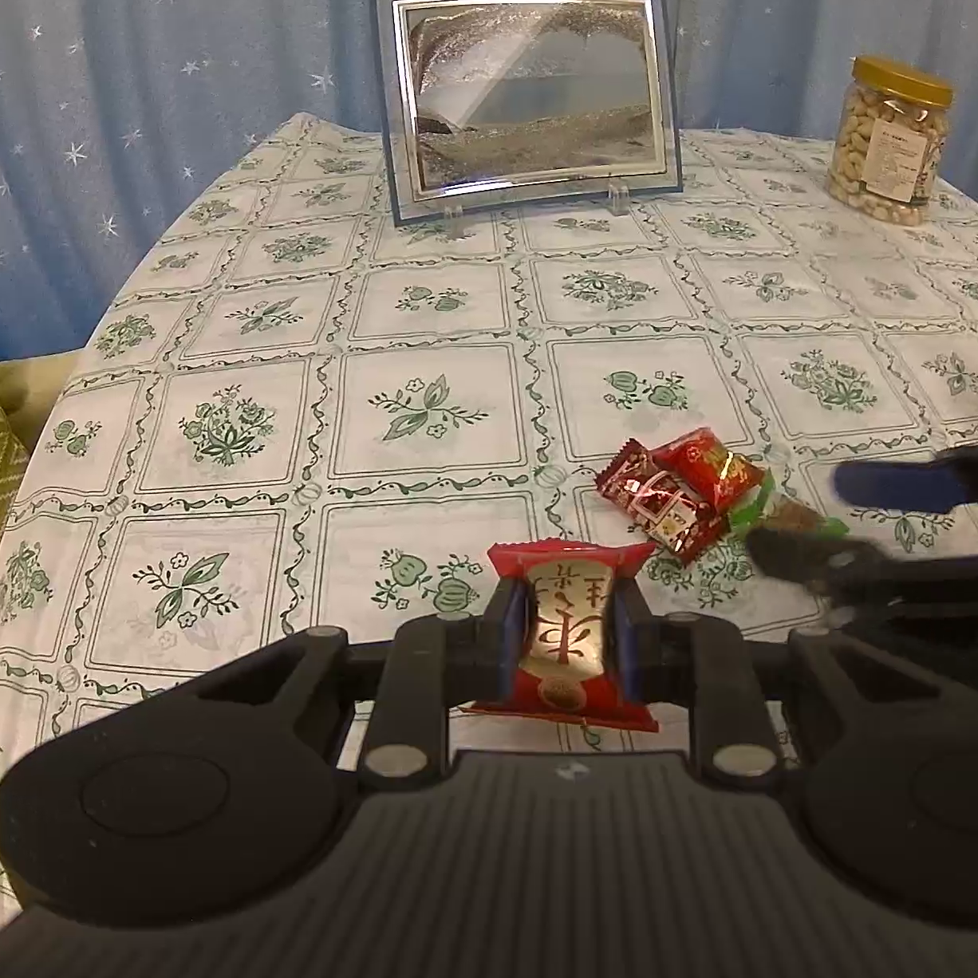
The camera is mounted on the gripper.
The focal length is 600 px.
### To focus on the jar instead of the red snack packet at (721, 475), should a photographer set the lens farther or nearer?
Farther.

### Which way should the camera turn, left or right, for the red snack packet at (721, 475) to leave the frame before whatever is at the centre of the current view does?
Left.

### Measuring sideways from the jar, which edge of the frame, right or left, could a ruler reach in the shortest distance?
Right.

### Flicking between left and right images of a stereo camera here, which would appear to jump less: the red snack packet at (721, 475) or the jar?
The jar.

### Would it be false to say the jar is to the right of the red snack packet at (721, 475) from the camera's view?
No.

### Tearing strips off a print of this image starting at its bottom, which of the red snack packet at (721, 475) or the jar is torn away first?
The red snack packet.

